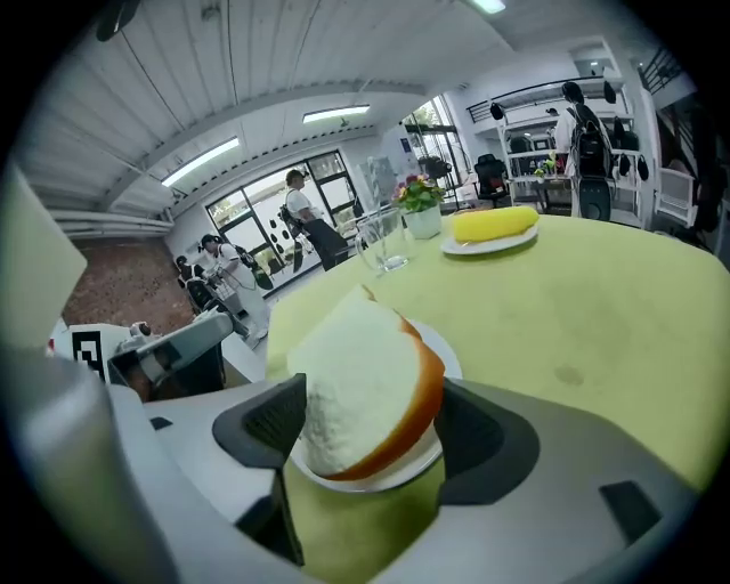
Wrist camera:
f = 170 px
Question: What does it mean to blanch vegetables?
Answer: boil them briefly, then chill in ice water

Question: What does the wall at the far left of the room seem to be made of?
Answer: It seems to be made of reddish-brown brick.

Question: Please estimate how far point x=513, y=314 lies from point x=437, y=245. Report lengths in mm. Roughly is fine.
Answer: Approx. 235 mm.

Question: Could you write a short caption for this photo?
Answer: A gripper holds a slice of bread over a table while people work in the background.

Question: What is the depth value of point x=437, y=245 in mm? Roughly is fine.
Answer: Approx. 334 mm.

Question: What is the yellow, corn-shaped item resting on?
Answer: a white plate

